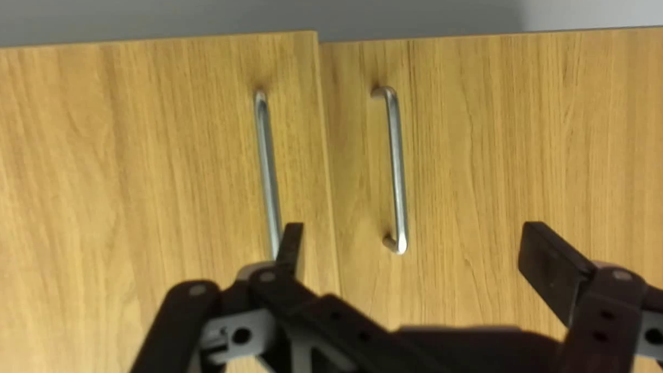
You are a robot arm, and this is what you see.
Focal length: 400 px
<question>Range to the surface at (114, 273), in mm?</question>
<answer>247 mm</answer>
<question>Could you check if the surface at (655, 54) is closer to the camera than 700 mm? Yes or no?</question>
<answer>yes</answer>
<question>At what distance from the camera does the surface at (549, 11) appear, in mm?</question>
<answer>693 mm</answer>
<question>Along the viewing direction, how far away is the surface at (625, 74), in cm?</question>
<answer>31.4 cm</answer>
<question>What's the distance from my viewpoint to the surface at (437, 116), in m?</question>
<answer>0.283 m</answer>
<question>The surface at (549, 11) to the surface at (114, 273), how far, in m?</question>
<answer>0.765 m</answer>
